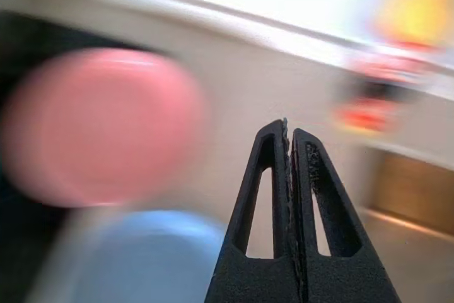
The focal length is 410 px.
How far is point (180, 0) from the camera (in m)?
0.54
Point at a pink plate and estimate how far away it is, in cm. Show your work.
Pixel: (102, 117)
Opposite edges: (1, 127), (200, 127)
Size in pixels = 200 - 1 = 199 px
Actual size ≈ 24.5 cm
Depth = focal length * actual size / size in pixels = 410 * 24.5 / 199 = 50.5 cm
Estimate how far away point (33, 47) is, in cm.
54.8
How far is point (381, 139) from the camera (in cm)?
50.3
